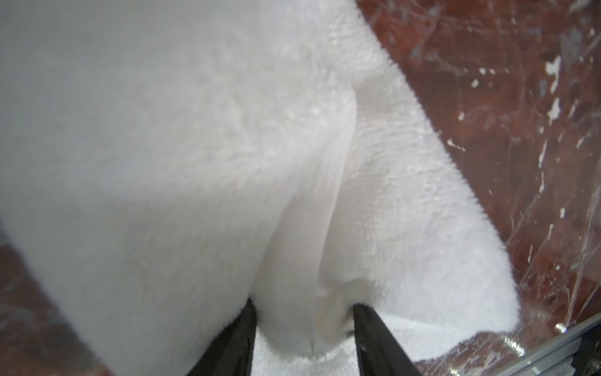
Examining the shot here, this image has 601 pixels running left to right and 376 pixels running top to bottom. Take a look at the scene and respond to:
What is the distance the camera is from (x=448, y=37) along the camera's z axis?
0.302 ft

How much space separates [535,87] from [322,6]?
12.5 centimetres

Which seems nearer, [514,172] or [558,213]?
[514,172]

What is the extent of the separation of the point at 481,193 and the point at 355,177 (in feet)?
0.296

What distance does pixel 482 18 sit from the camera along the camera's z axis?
94 millimetres

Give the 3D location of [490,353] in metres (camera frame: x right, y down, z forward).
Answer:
(0.165, 0.135, 0.191)

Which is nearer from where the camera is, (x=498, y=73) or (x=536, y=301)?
(x=498, y=73)

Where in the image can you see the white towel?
[195,160]

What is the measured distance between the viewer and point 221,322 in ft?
0.273

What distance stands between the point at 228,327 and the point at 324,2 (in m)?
0.109

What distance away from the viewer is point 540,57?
0.110m

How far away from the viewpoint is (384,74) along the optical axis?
8.7 centimetres

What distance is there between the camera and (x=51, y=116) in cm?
6.4

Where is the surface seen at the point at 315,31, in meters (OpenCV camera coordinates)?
(0.005, -0.051, 0.076)

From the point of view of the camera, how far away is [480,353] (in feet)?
0.609

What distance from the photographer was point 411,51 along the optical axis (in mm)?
89

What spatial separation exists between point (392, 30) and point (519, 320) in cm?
24.8

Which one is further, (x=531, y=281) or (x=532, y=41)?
(x=531, y=281)
